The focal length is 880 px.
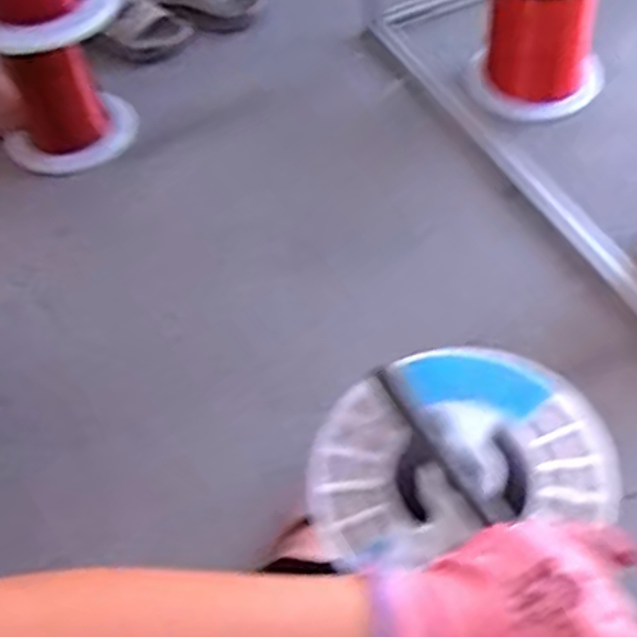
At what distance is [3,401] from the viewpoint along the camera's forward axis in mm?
1113

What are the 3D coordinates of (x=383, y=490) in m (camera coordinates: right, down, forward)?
(0.039, 0.100, 0.525)

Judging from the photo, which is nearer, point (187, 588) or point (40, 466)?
point (187, 588)

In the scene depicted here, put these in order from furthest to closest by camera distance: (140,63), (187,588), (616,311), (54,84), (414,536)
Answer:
(140,63), (54,84), (616,311), (414,536), (187,588)

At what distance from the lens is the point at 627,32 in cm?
150.1

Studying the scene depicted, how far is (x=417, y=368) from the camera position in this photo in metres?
0.56

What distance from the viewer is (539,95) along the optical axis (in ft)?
4.43

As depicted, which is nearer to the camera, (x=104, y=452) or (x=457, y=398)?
(x=457, y=398)

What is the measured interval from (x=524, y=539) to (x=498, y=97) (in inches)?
43.08

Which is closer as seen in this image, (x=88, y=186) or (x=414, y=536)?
(x=414, y=536)

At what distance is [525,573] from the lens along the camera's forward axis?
0.43 metres

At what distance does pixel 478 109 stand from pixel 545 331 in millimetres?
550

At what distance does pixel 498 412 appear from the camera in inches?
21.32

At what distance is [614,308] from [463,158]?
34.9 centimetres

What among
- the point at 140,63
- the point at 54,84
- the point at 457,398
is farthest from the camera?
the point at 140,63

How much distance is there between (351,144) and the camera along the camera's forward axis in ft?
4.54

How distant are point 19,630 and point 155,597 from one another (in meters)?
0.06

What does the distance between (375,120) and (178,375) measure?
1.774 feet

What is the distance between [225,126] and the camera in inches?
55.47

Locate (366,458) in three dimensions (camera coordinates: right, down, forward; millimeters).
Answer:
(30, 83, 534)

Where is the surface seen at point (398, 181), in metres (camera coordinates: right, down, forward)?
(0.120, -0.205, 1.298)

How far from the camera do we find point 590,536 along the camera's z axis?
0.46 metres

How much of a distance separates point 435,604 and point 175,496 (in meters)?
0.67
